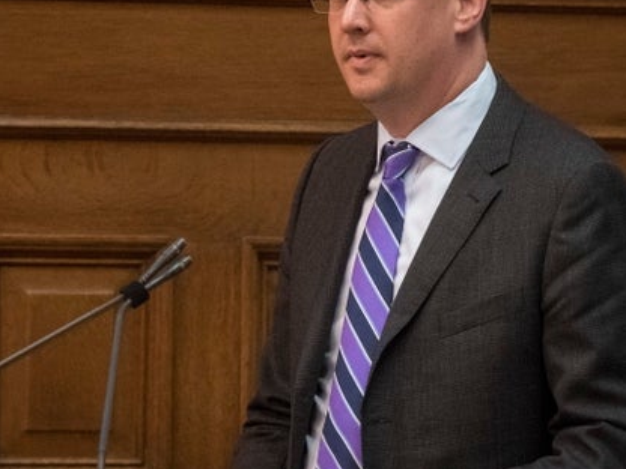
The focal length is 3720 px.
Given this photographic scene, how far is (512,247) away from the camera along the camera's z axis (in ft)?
17.3

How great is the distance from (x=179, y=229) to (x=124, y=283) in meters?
0.16

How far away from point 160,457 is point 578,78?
1168mm

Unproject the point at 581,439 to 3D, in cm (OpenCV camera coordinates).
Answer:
(37, 28, 506)

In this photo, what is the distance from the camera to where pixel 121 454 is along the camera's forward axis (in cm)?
760

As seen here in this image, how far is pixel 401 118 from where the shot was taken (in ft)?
18.3

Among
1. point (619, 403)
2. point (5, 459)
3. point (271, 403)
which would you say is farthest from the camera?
point (5, 459)

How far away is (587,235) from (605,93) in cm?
258

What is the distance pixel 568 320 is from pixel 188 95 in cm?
259

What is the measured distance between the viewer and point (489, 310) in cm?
526

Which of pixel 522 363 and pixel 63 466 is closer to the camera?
pixel 522 363

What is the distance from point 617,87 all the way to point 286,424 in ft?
6.36

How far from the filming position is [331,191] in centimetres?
593

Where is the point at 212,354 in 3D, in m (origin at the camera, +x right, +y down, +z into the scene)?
(-0.20, 0.24, 7.60)

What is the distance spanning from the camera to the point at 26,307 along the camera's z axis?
7535mm

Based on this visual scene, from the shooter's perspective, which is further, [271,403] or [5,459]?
[5,459]

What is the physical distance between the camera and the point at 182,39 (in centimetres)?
759

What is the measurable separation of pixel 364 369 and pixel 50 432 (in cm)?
223

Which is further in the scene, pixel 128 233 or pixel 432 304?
pixel 128 233

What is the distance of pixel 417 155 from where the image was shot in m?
5.61

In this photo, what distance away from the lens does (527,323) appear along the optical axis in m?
5.23

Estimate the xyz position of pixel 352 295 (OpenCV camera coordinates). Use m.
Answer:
(0.06, 0.09, 5.57)

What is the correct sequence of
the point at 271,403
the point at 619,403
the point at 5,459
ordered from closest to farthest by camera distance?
the point at 619,403
the point at 271,403
the point at 5,459
